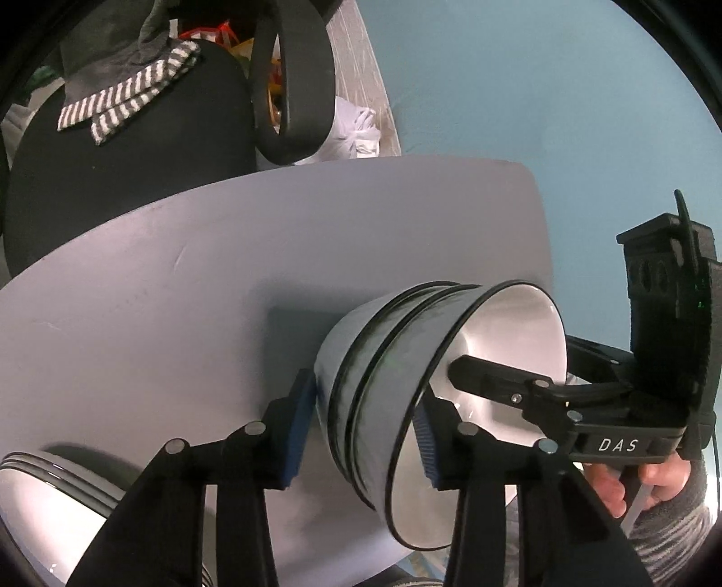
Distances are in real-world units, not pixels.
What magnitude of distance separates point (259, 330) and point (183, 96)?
387 millimetres

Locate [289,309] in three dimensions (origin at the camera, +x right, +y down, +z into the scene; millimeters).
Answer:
(-37, 2, 144)

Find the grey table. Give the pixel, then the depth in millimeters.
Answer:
(203,293), 122 millimeters

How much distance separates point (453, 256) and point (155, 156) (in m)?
0.38

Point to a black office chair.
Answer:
(121, 172)

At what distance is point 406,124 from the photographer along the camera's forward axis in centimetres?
47.1

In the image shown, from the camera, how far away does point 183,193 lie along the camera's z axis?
0.11m

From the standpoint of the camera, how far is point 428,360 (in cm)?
7.1

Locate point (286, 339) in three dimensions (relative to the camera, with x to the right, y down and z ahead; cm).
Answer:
(-3.9, 1.8, 14.4)

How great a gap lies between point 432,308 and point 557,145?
33.7 centimetres

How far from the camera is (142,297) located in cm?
10.6

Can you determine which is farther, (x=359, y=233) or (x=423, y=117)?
(x=423, y=117)

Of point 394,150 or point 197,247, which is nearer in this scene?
point 197,247

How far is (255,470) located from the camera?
61 millimetres

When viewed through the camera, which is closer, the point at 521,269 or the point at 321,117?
the point at 321,117

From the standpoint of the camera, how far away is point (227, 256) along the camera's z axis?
12.6 cm

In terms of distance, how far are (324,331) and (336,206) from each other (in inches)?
2.81

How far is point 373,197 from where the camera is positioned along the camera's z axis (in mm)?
163

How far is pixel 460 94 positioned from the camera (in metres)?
0.34
